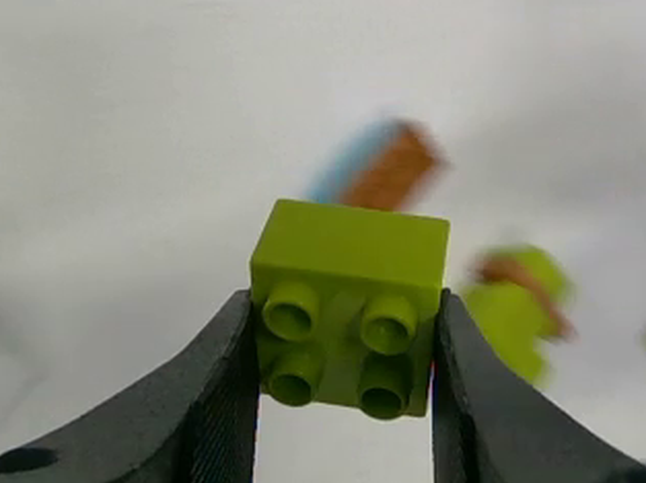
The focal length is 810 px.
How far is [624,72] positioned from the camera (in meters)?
0.572

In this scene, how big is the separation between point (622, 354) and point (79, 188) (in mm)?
386

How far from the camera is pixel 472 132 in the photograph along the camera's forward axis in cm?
48.4

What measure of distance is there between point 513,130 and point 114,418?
0.449 metres

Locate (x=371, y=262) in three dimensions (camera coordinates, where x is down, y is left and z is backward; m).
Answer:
(0.003, -0.008, -0.131)

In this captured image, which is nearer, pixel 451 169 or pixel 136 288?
pixel 136 288

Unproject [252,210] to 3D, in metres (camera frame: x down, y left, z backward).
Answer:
(-0.015, 0.034, -0.400)

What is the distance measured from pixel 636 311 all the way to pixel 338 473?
0.545m

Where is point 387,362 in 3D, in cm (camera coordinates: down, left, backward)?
(1.6, -0.9, -10.7)

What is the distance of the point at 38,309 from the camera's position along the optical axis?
1.128 ft

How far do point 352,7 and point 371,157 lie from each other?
86 millimetres

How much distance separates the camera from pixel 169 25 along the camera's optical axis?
381 millimetres

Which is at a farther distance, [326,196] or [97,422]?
[326,196]

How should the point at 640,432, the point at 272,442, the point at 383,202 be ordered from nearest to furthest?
the point at 272,442 < the point at 383,202 < the point at 640,432

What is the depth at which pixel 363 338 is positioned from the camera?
0.385 ft

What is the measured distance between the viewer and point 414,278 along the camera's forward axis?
0.421 ft

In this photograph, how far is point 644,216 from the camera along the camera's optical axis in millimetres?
577

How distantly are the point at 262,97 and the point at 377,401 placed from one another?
328 mm

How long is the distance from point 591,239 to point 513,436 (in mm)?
486

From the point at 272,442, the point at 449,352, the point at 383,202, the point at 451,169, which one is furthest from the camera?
the point at 451,169

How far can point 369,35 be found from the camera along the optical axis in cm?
44.5

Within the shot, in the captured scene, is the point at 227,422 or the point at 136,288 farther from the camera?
the point at 136,288

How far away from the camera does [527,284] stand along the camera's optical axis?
45.9 centimetres
